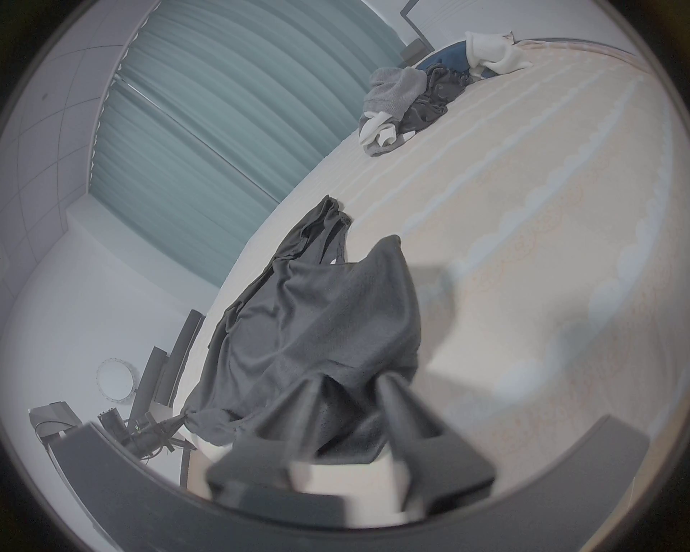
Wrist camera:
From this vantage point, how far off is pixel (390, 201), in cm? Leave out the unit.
21.4

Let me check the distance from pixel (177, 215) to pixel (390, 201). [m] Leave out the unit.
2.413

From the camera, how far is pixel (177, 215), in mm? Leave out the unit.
1573

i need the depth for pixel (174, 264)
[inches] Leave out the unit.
76.9

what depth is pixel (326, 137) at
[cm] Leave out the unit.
127.7

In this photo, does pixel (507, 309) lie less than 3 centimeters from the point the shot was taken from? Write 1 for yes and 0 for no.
0

